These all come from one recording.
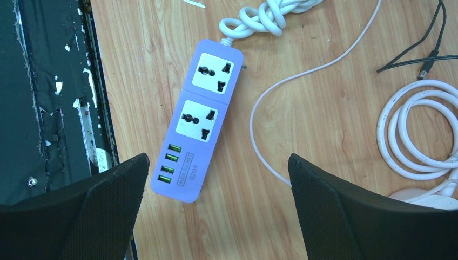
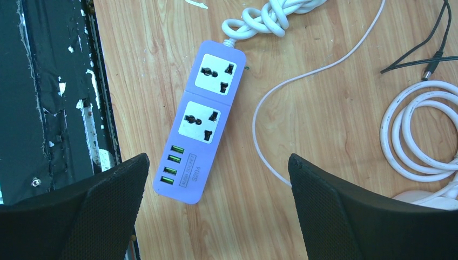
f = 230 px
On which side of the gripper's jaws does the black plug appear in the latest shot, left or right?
Right.

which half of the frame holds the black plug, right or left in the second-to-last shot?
Right.

